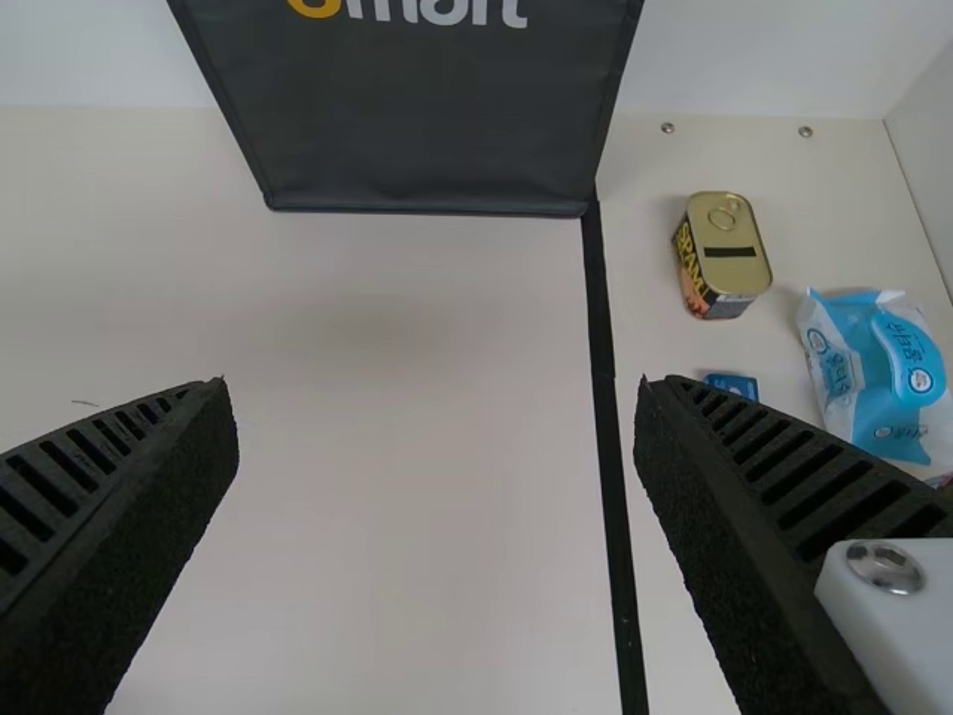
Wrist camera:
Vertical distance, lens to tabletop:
433 millimeters.
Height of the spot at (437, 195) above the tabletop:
17 millimeters.
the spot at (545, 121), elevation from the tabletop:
103 millimeters.
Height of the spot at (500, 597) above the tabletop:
0 millimeters.
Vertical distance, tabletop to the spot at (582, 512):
0 millimeters.
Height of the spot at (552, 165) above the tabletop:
57 millimeters.
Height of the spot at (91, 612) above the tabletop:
356 millimeters.
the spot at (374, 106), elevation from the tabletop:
114 millimeters.
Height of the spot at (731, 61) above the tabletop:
59 millimeters.
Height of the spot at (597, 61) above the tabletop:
155 millimeters.
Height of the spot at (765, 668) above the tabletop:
359 millimeters.
